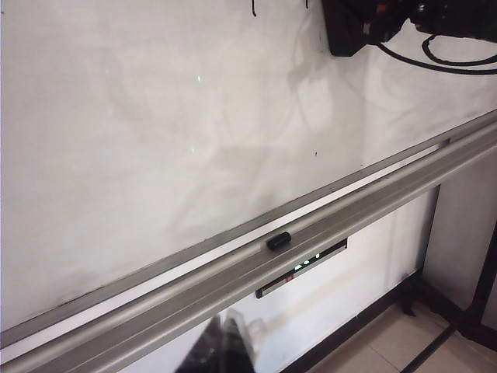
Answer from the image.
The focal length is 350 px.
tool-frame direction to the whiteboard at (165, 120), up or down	Down.
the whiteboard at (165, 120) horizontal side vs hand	Left.
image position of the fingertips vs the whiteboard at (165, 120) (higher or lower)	Lower.
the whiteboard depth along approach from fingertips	265 millimeters.
